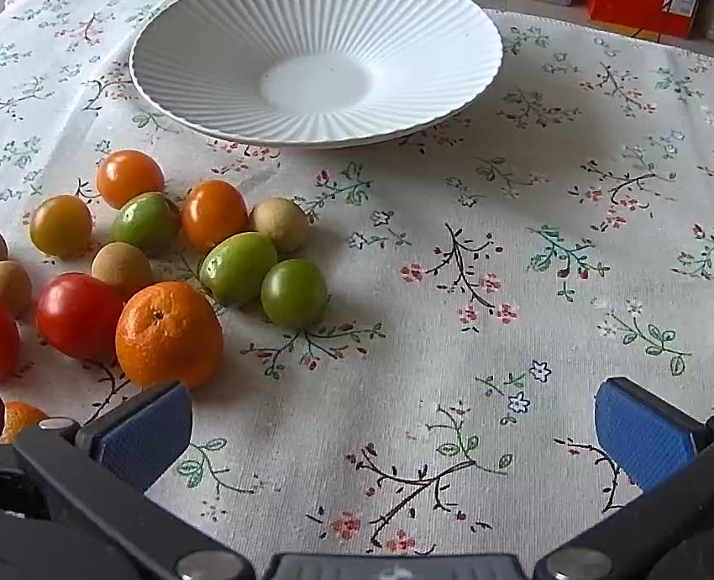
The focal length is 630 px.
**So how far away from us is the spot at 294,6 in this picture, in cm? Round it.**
38 centimetres

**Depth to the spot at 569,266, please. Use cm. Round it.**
28 centimetres

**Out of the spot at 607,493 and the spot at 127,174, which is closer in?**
the spot at 607,493

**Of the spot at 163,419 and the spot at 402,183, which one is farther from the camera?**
the spot at 402,183

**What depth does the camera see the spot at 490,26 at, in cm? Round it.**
33 centimetres

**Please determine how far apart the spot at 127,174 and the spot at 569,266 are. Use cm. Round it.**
21 centimetres

